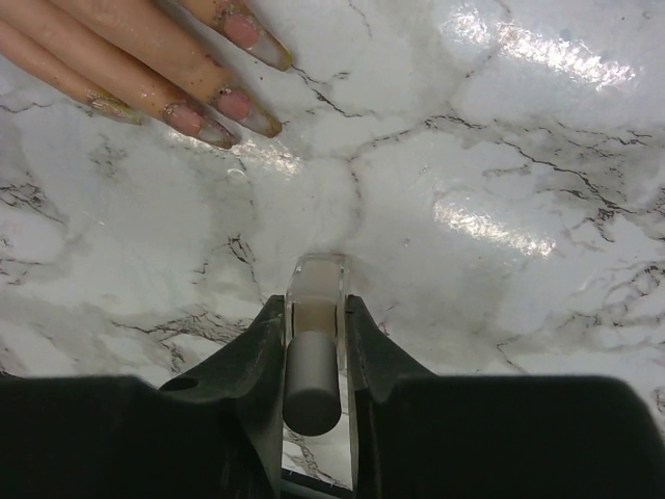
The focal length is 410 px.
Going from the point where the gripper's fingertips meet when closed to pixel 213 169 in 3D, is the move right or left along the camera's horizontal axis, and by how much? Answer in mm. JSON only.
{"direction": "left", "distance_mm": 40}

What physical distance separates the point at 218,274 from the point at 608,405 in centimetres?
15.9

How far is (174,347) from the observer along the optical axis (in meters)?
0.196

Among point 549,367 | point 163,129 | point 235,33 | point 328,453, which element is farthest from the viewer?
point 328,453

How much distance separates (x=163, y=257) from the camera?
0.174 m

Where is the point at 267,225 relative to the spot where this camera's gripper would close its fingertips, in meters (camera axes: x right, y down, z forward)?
(-0.021, -0.030, 0.013)

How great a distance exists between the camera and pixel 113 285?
18.4cm

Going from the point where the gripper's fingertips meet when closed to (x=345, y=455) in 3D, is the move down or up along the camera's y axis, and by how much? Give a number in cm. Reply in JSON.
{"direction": "down", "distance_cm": 8.8}

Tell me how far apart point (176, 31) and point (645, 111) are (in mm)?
148

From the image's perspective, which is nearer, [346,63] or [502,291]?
[346,63]

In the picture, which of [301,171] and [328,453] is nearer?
[301,171]

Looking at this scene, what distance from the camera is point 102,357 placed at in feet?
0.670

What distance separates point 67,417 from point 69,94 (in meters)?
0.143

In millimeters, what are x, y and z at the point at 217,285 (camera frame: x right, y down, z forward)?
(-51, 15, 177)

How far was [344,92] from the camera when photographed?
0.449 ft

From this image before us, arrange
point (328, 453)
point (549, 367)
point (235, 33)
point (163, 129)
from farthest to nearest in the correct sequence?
point (328, 453), point (549, 367), point (163, 129), point (235, 33)

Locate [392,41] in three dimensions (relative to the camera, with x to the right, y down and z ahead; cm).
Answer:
(1.8, -6.7, 12.9)

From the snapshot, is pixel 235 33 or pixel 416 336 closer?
pixel 235 33

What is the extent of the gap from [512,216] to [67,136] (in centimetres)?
17.1

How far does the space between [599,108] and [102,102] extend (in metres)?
0.166

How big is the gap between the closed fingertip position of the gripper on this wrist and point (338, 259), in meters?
0.024

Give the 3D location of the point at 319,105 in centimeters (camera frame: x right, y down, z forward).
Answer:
(-0.5, -5.0, 14.0)

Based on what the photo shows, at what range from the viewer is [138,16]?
0.379 feet

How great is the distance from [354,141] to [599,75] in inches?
3.12

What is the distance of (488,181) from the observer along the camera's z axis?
0.472 feet

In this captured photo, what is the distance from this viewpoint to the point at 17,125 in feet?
0.511

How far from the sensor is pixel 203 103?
0.142 metres
